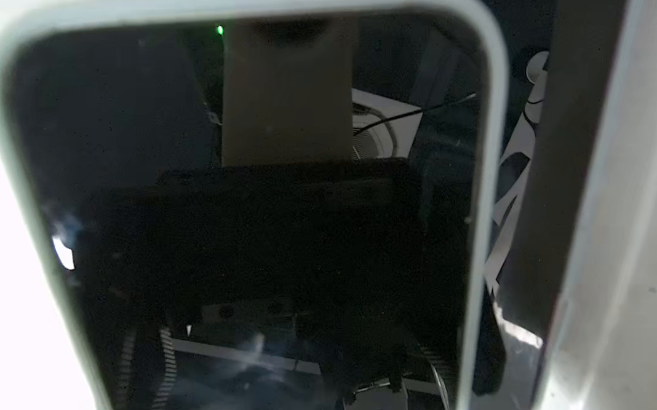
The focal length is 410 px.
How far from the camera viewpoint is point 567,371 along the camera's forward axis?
0.361 ft

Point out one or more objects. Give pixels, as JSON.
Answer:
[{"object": "phone", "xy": [248, 215]}]

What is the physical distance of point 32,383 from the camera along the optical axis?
0.101 m

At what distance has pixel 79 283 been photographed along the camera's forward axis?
0.071 meters

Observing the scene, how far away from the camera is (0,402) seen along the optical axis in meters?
0.103

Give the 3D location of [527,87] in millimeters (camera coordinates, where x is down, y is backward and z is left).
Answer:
(-22, -80, -39)

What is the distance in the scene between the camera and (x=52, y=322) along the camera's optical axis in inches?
3.73

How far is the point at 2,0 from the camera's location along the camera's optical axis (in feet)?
0.228

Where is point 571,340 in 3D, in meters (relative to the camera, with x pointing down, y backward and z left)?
(0.033, -0.106, -0.063)

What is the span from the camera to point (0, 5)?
0.070 meters

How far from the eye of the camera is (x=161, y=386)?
0.257ft
